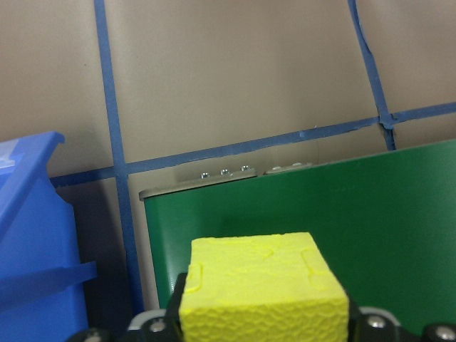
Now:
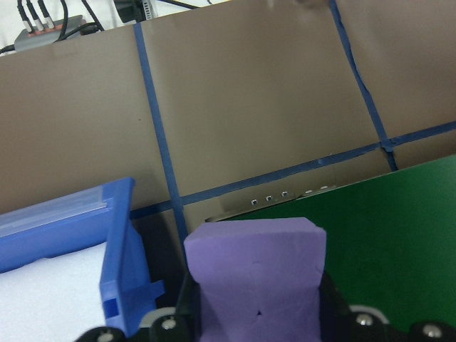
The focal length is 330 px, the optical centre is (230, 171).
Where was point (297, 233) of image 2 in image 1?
moved
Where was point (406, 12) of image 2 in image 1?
out of view
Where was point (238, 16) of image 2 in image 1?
out of view
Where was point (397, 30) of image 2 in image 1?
out of view
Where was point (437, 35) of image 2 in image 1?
out of view
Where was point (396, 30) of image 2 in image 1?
out of view
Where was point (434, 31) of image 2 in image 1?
out of view
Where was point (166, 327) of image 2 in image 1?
on the gripper
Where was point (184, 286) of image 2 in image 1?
on the gripper
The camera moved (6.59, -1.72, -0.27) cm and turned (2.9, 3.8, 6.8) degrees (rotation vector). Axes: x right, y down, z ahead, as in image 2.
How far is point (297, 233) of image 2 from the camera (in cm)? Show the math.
In image 1: it moved, so can't triangulate
Depth by eye ≈ 13.6 cm
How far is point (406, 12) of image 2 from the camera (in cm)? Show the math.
In image 1: out of view, so can't triangulate
Depth by eye ≈ 40.4 cm
